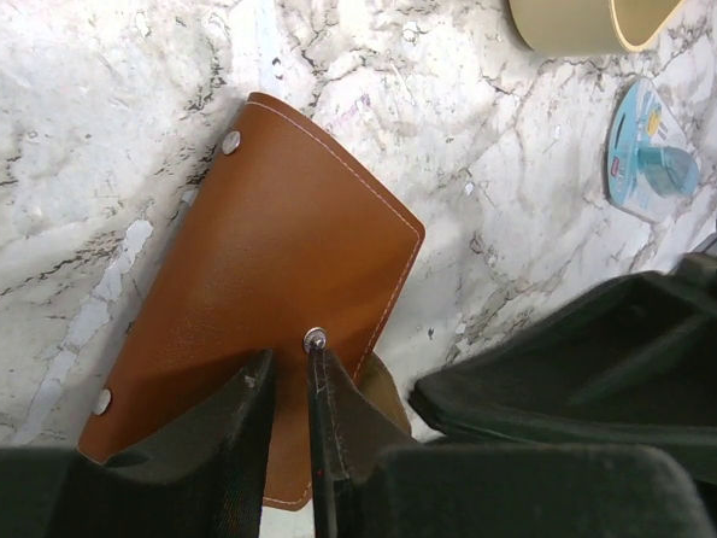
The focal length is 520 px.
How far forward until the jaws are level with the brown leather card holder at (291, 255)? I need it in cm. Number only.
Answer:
2
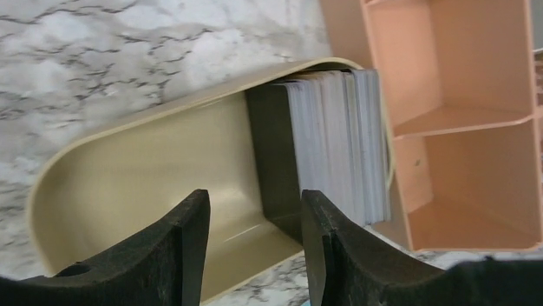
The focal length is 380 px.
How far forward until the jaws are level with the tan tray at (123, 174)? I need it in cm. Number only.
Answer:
4
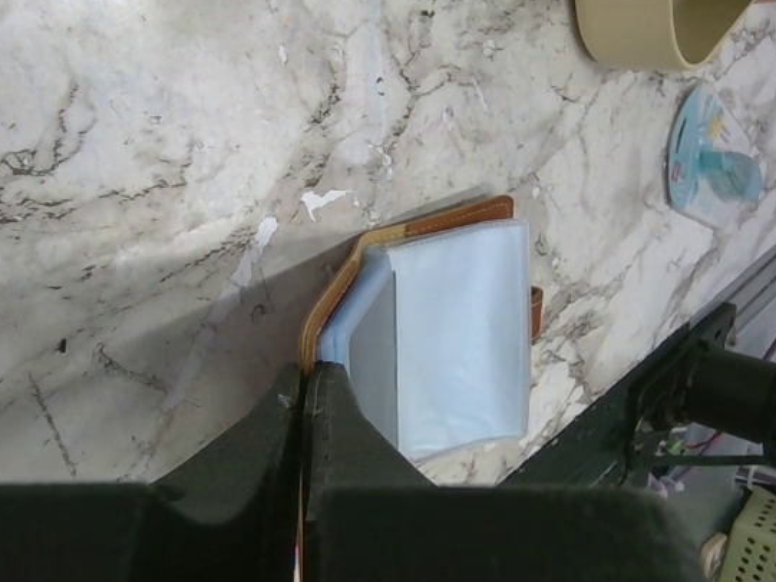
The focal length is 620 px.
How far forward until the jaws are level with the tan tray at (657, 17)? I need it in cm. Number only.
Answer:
15
